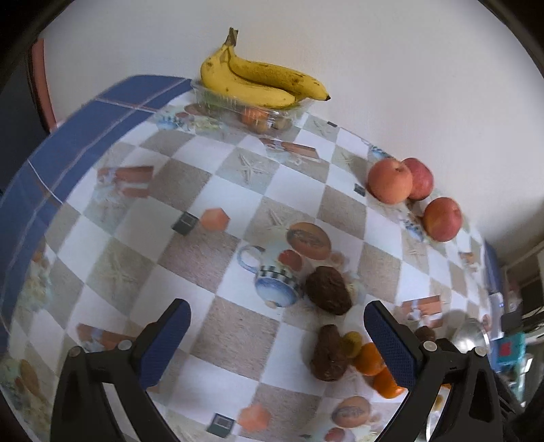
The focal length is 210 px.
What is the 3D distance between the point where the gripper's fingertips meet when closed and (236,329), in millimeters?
72

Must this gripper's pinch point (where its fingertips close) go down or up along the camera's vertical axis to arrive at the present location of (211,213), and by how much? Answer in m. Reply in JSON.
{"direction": "up", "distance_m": 0.062}

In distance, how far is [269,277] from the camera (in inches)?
7.97

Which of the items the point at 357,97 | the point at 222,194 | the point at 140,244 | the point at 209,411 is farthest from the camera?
the point at 357,97

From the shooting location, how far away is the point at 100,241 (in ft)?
0.553

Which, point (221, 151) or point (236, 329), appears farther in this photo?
point (221, 151)

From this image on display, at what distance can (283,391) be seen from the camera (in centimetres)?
15.5

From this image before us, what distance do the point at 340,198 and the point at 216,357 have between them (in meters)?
0.238

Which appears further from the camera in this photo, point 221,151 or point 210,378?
point 221,151

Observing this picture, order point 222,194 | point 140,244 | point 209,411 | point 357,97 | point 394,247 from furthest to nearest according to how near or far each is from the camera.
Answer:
1. point 357,97
2. point 394,247
3. point 222,194
4. point 140,244
5. point 209,411

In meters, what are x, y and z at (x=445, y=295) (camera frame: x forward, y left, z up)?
(0.242, -0.271, -0.089)

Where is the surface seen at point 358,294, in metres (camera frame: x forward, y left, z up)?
(0.216, -0.094, -0.063)

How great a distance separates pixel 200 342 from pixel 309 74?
43.7cm

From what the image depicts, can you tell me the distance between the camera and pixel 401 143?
339 millimetres

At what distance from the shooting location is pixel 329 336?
0.562 ft

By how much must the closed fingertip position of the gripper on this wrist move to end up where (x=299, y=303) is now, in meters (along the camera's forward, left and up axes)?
(0.068, -0.024, -0.029)

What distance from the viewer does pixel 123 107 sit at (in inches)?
10.62

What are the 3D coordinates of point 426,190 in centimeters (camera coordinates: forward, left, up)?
(29.0, -26.5, 8.6)

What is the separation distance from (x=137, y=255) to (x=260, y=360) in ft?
0.513

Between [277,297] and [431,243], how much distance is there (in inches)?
11.26

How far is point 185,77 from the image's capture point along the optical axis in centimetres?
34.9

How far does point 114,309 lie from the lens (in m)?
0.147

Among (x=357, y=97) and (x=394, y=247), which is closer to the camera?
(x=394, y=247)

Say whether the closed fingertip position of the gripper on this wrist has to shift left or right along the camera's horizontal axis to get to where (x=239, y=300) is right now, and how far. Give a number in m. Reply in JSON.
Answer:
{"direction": "left", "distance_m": 0.033}

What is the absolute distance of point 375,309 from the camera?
0.322ft

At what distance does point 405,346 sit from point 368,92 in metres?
0.399

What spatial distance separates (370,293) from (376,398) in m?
0.130
